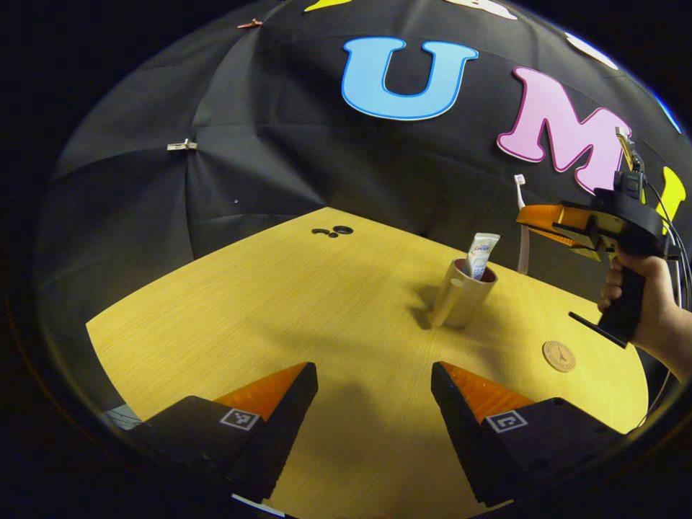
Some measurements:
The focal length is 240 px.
(1) Is it the case that the wooden desktop located at [292, 303] lies farther from the camera than the toothpaste located at [480, 254]? Answer yes or no.
Solution: yes
(2) Give the range difference of the surface at [241, 159] relative to the coaster located at [559, 356].
Solution: ~353 millimetres
(3) How much farther than the surface at [388, 350] is the surface at [462, 326] from the camera?
Solution: ~53 millimetres
(4) Depth reading at the surface at [308, 386]?
Solution: ~123 millimetres
